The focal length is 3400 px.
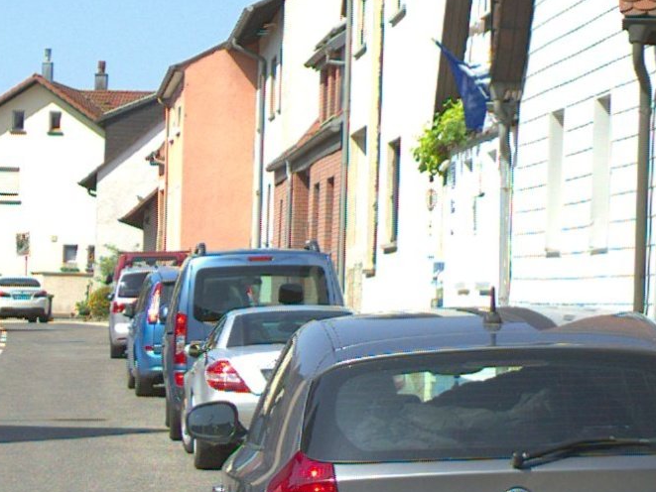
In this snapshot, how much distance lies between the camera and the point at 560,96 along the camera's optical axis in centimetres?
3059

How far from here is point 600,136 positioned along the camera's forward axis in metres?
27.9

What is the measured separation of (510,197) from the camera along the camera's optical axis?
1357 inches

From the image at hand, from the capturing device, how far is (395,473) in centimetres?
982

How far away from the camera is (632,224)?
26.3 meters

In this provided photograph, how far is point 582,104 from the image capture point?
94.7ft

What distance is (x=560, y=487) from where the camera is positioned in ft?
31.9

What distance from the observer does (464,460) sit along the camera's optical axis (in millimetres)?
9795

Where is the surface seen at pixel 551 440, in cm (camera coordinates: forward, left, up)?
(991, -65, -56)

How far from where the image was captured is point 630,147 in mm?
26297
